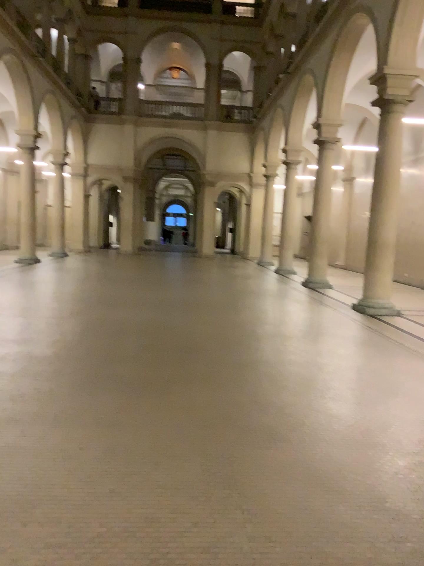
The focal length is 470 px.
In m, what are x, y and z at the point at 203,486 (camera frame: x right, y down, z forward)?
(-0.05, 1.22, 2.74)

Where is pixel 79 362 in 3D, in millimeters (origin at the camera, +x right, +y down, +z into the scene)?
(-1370, 892, 4887)

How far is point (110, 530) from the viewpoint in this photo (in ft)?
7.62

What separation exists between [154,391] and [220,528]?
6.43 ft

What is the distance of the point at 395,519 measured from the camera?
2.53 meters

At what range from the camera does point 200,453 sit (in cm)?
314

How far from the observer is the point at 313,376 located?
4883mm

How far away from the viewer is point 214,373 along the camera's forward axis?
4.83 metres

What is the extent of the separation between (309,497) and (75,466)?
1.42 metres

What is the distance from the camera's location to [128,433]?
338cm

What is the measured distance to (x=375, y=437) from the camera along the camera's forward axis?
352cm

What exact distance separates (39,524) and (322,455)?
182cm

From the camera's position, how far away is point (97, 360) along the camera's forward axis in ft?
16.4

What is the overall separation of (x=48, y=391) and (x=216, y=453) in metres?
1.75

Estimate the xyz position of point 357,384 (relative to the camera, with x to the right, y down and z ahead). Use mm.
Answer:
(1459, 1073, 4672)

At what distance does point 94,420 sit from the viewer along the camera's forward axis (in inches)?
141
